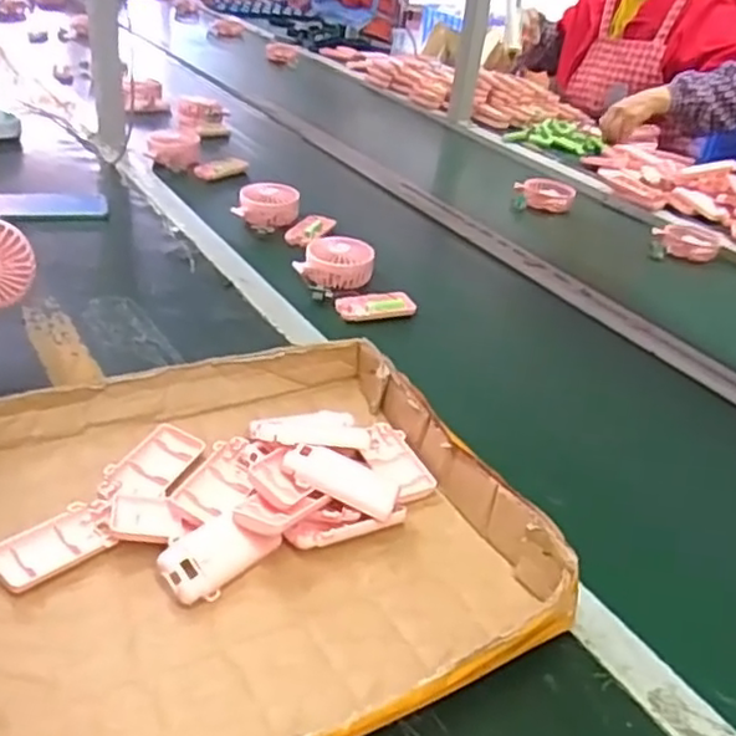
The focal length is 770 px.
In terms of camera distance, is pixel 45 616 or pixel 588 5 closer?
pixel 45 616

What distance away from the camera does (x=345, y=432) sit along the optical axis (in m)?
0.644

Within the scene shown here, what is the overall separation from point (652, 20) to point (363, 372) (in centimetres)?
127.5

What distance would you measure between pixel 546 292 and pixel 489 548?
491mm

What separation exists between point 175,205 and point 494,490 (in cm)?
70.3

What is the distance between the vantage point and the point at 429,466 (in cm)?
65.8

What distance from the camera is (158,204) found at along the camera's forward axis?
1101mm

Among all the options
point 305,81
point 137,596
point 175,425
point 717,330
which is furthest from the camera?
point 305,81

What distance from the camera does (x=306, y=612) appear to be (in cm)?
53.9

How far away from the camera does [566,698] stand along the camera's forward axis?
51.1cm

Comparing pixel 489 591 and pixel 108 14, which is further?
pixel 108 14

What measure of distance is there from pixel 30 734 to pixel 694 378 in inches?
30.25

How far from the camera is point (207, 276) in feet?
3.117

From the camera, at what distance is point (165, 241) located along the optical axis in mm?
1016

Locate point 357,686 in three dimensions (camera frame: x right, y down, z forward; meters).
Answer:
(-0.007, 0.202, 0.486)

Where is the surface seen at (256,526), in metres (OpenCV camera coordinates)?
(-0.080, 0.114, 0.554)

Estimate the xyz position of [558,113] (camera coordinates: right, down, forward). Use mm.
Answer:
(399, -532, 1604)

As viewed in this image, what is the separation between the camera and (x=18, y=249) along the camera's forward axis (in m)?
0.712

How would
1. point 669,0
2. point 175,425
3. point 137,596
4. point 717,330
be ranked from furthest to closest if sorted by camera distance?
point 669,0 → point 717,330 → point 175,425 → point 137,596

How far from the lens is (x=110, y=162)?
48.03 inches

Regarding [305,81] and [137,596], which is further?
[305,81]

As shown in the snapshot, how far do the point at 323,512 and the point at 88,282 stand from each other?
1.618ft

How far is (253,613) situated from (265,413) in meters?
0.224
